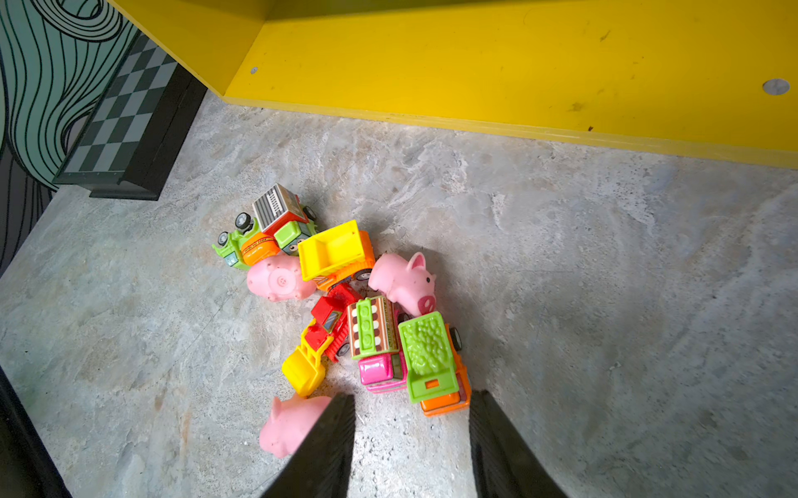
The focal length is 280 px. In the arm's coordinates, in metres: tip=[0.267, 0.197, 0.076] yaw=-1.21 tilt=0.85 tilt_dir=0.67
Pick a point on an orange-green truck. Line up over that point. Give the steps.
Orange-green truck: pixel (432, 362)
Spot straight below the gripper: (437, 389)
Error right in the picture: about -0.002 m
Error up in the picture: about 0.011 m
Picture right, in the arm's axes = (cos(yaw), sin(yaw)) = (cos(-1.21), sin(-1.21)) = (0.353, -0.936)
Picture up, in the arm's axes = (-sin(yaw), cos(yaw)) = (0.936, 0.353)
Move = error right * picture right + error up * picture up = -0.002 * (0.353, -0.936) + 0.011 * (0.936, 0.353) = (0.010, 0.006) m
New position = tip + move = (0.267, 0.197) + (0.010, 0.006) = (0.277, 0.203) m
Length of the move = sqrt(0.010^2 + 0.006^2) = 0.012 m
Already lined up (within 0.02 m)? 0.012 < 0.02, so yes
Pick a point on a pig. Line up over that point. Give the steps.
Pig: pixel (289, 422)
Spot straight below the gripper: (437, 389)
Error right in the picture: about -0.087 m
Error up in the picture: about -0.020 m
Picture right, in the arm's axes = (cos(yaw), sin(yaw)) = (cos(-1.21), sin(-1.21)) = (0.353, -0.936)
Picture up, in the arm's axes = (-sin(yaw), cos(yaw)) = (0.936, 0.353)
Move = error right * picture right + error up * picture up = -0.087 * (0.353, -0.936) + (-0.020) * (0.936, 0.353) = (-0.049, 0.074) m
New position = tip + move = (0.267, 0.197) + (-0.049, 0.074) = (0.218, 0.271) m
Length of the move = sqrt((-0.049)^2 + 0.074^2) = 0.089 m
Already lined up (within 0.02 m)? 0.089 >= 0.02, so no
